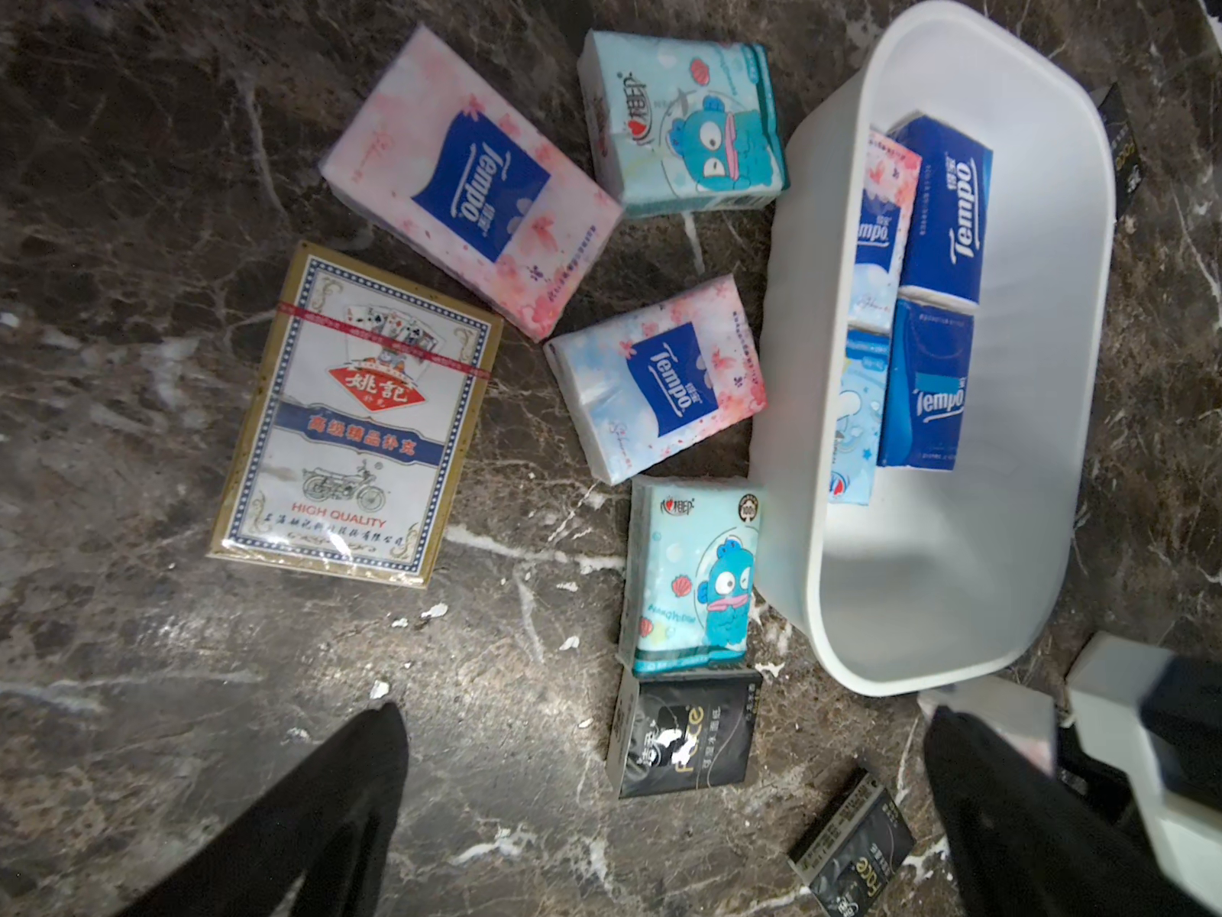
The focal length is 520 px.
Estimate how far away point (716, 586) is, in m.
0.21
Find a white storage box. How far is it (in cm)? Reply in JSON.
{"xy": [916, 584], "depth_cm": 28.0}
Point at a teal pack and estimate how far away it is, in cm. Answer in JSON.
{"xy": [677, 100], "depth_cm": 18.1}
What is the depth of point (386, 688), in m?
0.18
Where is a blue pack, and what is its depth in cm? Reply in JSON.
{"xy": [922, 406], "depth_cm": 24.1}
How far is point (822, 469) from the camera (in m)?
0.18
